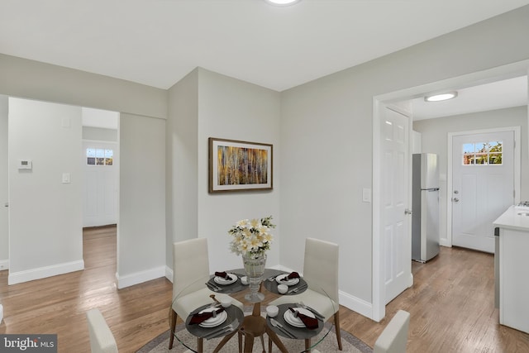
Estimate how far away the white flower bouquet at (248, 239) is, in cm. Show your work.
Endpoints: (227, 232), (271, 232)
True size ≈ 27.5 cm
Size in the image = 271 − 227 = 44 px
Focal length ≈ 260 px
Depth = focal length × true size ÷ size in the image = 260 × 27.5 ÷ 44 = 162.5 cm
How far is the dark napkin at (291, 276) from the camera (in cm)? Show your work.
Endpoints: (279, 280), (299, 276)
True size ≈ 14.5 cm
Size in the image = √((299 − 279)² + (280 − 276)²) = 20 px
Depth = focal length × true size ÷ size in the image = 260 × 14.5 ÷ 20 = 188.5 cm
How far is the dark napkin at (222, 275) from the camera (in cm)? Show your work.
Endpoints: (214, 273), (232, 279)
True size ≈ 12.9 cm
Size in the image = √((232 − 214)² + (279 − 273)²) = 19 px
Depth = focal length × true size ÷ size in the image = 260 × 12.9 ÷ 19 = 176.5 cm
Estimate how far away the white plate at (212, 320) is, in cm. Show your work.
Endpoints: (199, 312), (226, 312)
True size ≈ 14.3 cm
Size in the image = 226 − 199 = 27 px
Depth = focal length × true size ÷ size in the image = 260 × 14.3 ÷ 27 = 137.7 cm
